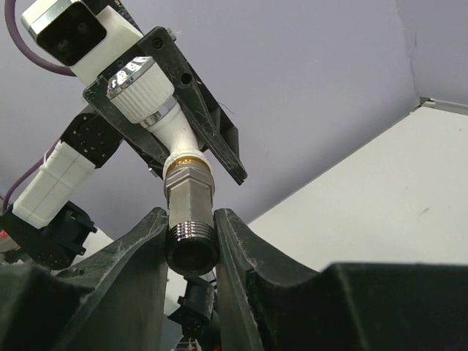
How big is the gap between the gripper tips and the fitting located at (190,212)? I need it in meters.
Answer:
around 0.022 meters
